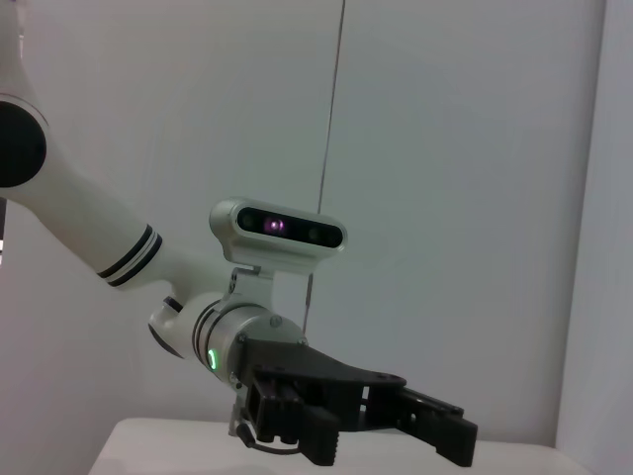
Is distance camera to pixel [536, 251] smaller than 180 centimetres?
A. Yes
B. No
A. Yes

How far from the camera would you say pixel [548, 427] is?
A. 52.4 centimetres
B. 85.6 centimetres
B. 85.6 centimetres

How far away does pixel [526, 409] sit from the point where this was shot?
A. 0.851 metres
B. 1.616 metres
A. 0.851 metres

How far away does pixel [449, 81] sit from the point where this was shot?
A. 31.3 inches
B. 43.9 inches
A. 31.3 inches

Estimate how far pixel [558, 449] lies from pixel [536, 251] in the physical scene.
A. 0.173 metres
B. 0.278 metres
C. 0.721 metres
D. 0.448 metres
B. 0.278 metres

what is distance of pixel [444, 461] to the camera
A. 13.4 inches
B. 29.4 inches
B. 29.4 inches

